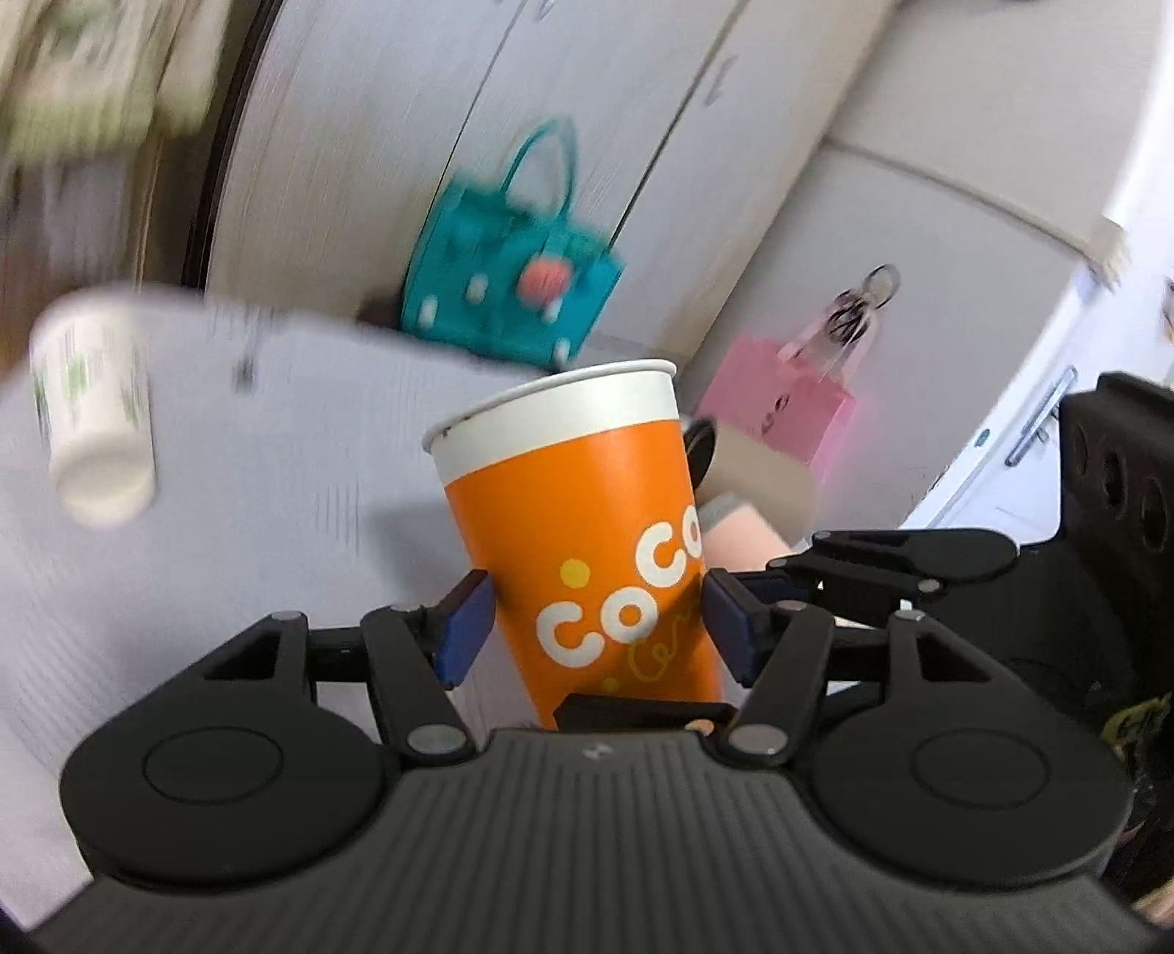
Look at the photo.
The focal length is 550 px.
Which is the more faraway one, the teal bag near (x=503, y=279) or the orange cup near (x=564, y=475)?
the teal bag
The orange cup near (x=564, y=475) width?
approx. 65 millimeters
